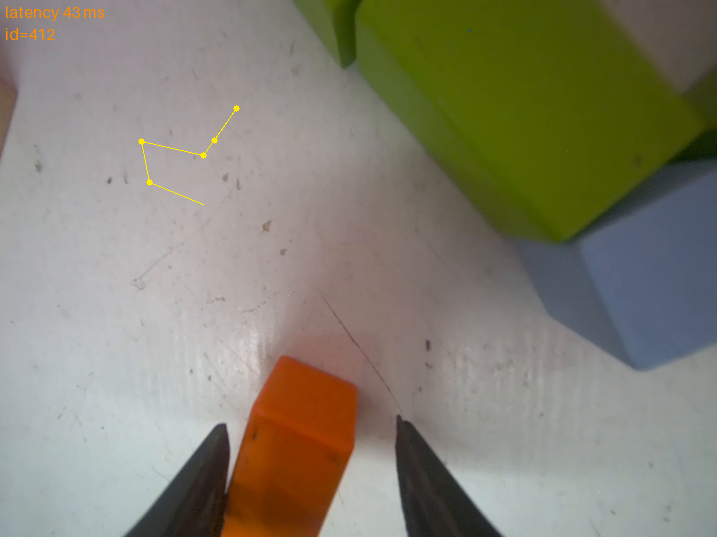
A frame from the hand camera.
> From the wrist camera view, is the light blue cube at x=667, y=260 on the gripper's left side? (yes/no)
no
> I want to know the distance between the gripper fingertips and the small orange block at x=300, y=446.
Right now, the small orange block at x=300, y=446 is 1.7 centimetres from the gripper tips.
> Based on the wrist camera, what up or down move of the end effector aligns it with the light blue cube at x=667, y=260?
In the tool frame, the up-or-down offset from the tool line to the light blue cube at x=667, y=260 is 6.2 centimetres up.
